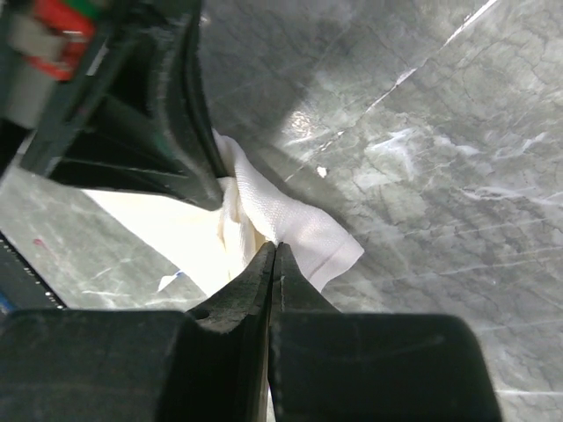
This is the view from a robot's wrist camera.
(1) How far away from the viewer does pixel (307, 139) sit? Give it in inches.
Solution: Approx. 6.7 inches.
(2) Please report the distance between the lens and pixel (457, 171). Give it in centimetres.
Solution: Approx. 15.2 centimetres.
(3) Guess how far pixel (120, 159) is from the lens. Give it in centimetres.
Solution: Approx. 13.5 centimetres.
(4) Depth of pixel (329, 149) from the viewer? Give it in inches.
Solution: Approx. 6.6 inches.
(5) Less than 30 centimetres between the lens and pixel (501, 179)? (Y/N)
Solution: Y.
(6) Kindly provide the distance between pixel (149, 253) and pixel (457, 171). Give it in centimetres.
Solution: Approx. 19.6 centimetres.
